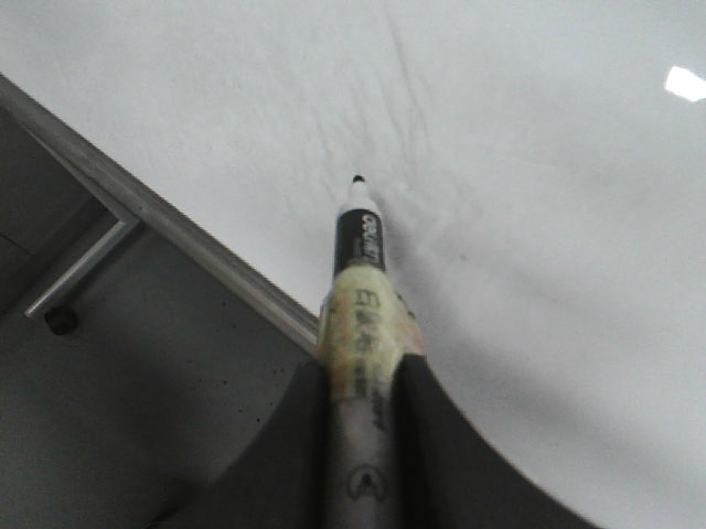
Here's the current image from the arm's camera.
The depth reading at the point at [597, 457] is 20 cm.
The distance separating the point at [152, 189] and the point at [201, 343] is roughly 92 cm.
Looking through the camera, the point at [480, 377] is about 21 cm away.
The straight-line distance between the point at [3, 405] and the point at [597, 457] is 131 cm.
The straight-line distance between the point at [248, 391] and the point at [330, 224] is 94 cm.
